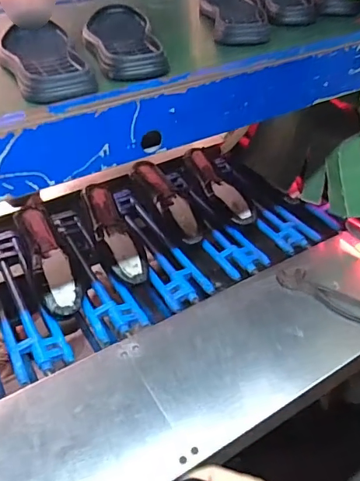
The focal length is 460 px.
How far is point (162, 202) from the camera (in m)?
1.014
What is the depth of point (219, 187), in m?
1.071
